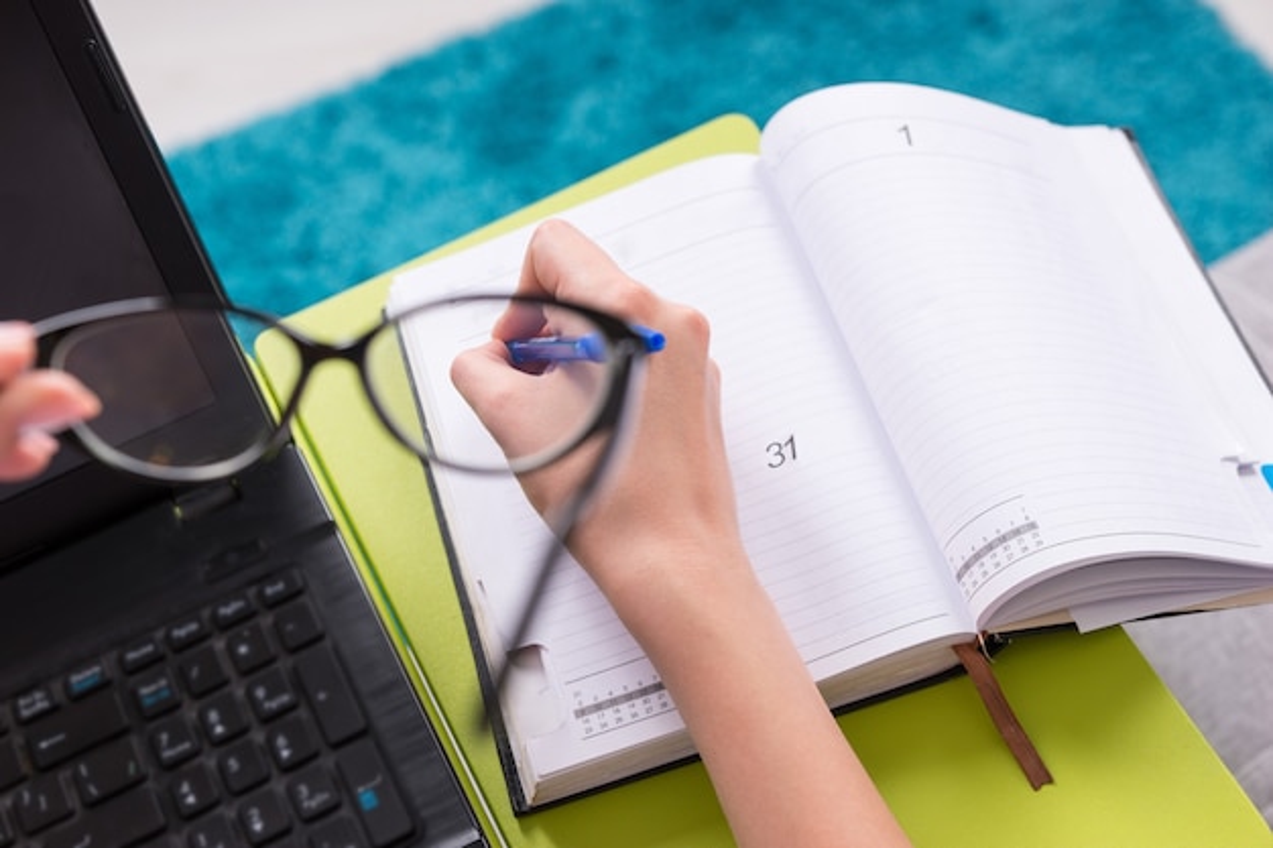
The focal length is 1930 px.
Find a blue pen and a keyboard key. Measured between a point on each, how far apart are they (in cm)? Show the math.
Blue pen: pixel (576, 346), depth ≈ 59.9 cm
Keyboard key: pixel (76, 729), depth ≈ 59.9 cm
Gap in the image plane ≈ 19.6 cm
Depth gap = 59.9 − 59.9 = 0.0 cm
Straight-line distance = √(gap in the image plane² + depth gap²) = √(19.6² + 0.0²) = 19.6 cm
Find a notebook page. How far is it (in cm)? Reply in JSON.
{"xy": [773, 450], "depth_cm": 65.3}
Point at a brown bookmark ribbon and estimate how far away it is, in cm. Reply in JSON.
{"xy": [1003, 714], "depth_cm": 63.0}
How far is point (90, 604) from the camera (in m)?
0.635
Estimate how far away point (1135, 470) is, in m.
0.626
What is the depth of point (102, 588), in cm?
63.8
